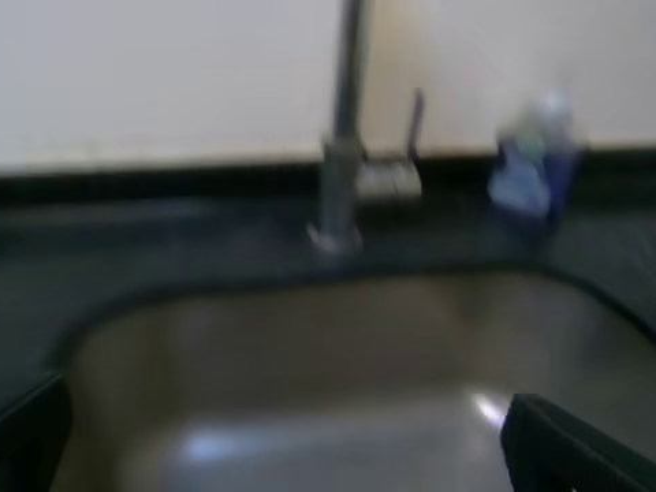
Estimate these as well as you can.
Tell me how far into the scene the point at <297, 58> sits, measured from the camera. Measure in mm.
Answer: 432 mm.
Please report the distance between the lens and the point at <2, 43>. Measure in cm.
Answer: 35.4 cm.
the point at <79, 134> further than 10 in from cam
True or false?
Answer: True.
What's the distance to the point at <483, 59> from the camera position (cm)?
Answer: 50.3 cm.
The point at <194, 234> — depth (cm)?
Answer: 40.9 cm.
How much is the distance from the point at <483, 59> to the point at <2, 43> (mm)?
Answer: 468 mm.
